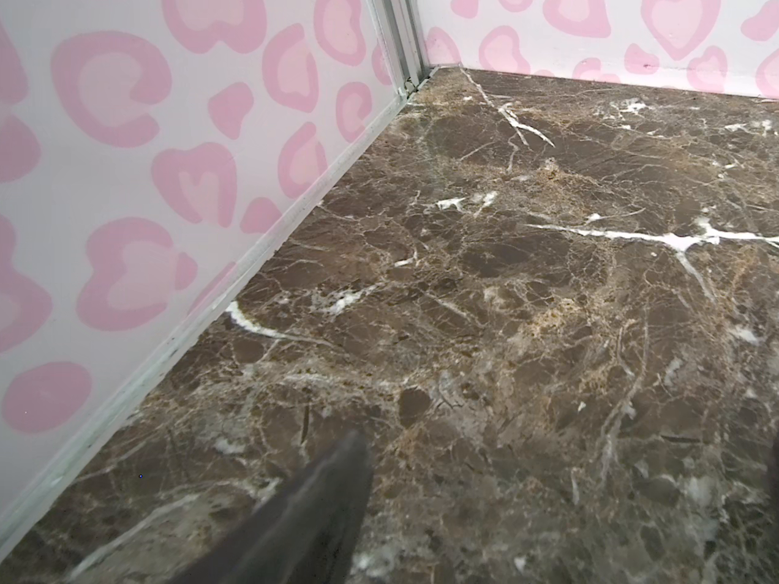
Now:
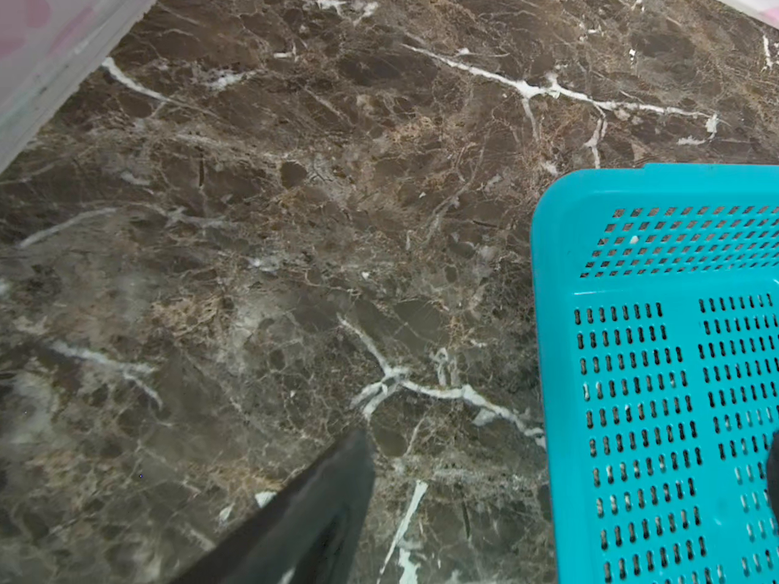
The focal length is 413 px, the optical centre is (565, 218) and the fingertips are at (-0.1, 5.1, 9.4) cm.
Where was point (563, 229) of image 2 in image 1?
out of view
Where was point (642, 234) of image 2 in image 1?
out of view
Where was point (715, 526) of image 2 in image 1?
out of view
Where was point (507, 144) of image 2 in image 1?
[675, 312]
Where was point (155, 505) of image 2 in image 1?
out of view
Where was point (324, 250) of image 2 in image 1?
[456, 523]
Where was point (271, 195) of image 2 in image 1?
[386, 442]
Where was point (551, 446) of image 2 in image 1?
out of view
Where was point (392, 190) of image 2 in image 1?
[540, 407]
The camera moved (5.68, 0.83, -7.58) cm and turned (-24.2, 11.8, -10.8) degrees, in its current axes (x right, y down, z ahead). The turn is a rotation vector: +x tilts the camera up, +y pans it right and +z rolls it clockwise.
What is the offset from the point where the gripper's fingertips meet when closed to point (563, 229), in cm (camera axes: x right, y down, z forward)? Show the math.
Same point in image 1: out of view, so can't triangulate
Depth ≈ 19.5 cm
Right of the camera = (x - centre x) * depth / focal length = (563 - 565) * 19.5 / 413 = -0.1 cm
Down from the camera = (y - centre y) * depth / focal length = (229 - 218) * 19.5 / 413 = 0.5 cm
From the fingertips = (right, down, depth) - fingertips = (-0.1, 0.5, 19.5) - (-0.1, 5.1, 9.4) = (0.0, -4.6, 10.1) cm
Between the fingers? no
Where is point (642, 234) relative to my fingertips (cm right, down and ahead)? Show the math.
Same point in image 1: out of view, so can't triangulate
Depth ≈ 24.7 cm
Right of the camera = (x - centre x) * depth / focal length = (642 - 565) * 24.7 / 413 = 4.6 cm
Down from the camera = (y - centre y) * depth / focal length = (234 - 218) * 24.7 / 413 = 1.0 cm
From the fingertips = (right, down, depth) - fingertips = (4.6, 1.0, 24.7) - (-0.1, 5.1, 9.4) = (4.7, -4.1, 15.3) cm
Between the fingers? no
